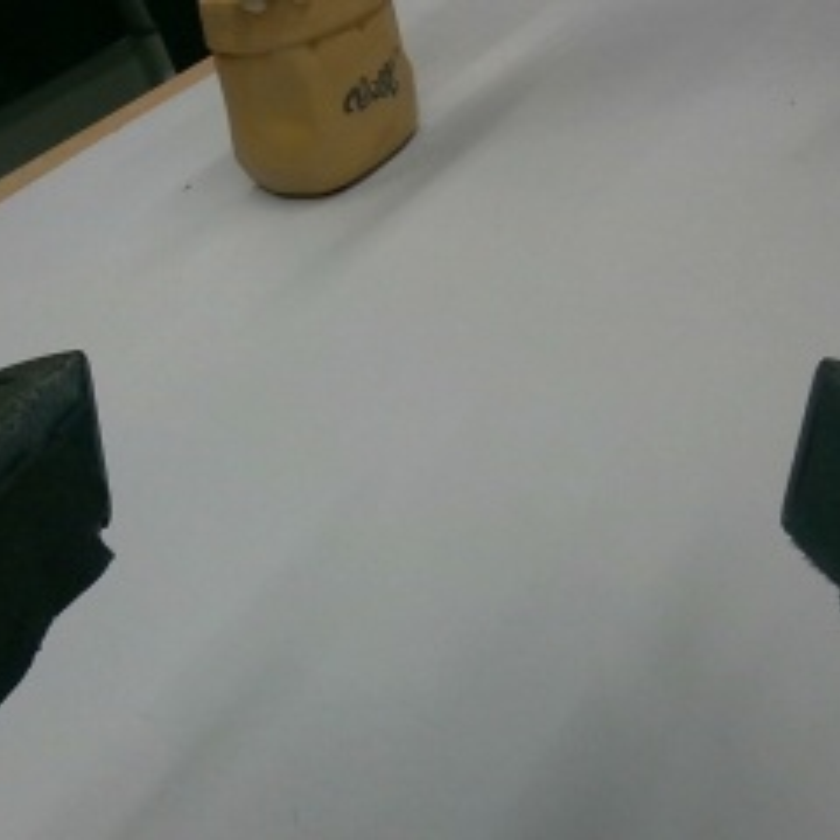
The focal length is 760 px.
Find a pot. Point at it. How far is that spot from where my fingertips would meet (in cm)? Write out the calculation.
Where the fingertips would meet: at (459, 433), depth ≈ 11.2 cm
Pot: at (316, 96), depth ≈ 29.2 cm
Forward = object depth - fingertip depth = 29.2 - 11.2 = 18.0 cm
Right of the fingertips ≈ -3.9 cm
Down from the fingertips ≈ -12.7 cm
Total distance = √(forward² + right² + down²) = √(18.0² + (-3.9)² + (-12.7)²) = 22.4 cm
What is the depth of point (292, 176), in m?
0.314
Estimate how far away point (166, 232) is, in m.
0.335
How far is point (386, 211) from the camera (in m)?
0.300
